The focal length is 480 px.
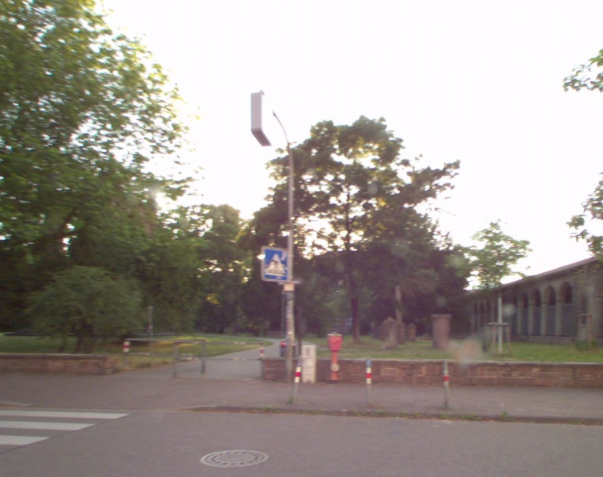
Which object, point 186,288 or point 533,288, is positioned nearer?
point 186,288

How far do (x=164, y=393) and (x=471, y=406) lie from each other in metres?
6.88

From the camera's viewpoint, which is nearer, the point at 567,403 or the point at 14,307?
the point at 567,403

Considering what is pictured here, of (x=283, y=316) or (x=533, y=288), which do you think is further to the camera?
(x=283, y=316)

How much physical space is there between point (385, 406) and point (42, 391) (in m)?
8.01

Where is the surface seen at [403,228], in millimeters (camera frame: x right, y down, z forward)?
(6127, -533, 28387)

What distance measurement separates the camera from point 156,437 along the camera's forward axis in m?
6.74

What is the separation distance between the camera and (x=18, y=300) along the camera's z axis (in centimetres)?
1690

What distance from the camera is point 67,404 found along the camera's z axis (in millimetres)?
10157

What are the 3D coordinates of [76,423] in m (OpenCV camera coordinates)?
(-3.80, 3.12, 8.14)

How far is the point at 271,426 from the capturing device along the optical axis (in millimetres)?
7499

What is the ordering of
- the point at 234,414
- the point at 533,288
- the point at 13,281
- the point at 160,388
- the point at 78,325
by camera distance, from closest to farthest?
the point at 234,414
the point at 160,388
the point at 13,281
the point at 78,325
the point at 533,288

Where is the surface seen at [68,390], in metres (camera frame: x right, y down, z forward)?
(-5.49, 3.59, 11.51)

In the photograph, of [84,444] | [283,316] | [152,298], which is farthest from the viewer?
[283,316]

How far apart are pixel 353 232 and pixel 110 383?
23.1 metres

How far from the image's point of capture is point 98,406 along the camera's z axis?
32.7ft

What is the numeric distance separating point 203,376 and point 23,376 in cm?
479

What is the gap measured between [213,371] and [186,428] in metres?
7.41

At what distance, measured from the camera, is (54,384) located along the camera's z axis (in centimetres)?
1215

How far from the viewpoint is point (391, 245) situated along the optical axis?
26.9 meters

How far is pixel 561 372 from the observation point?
35.5 ft

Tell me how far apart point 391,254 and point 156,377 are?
1618 centimetres

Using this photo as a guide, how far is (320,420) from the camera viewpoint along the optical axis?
7953mm
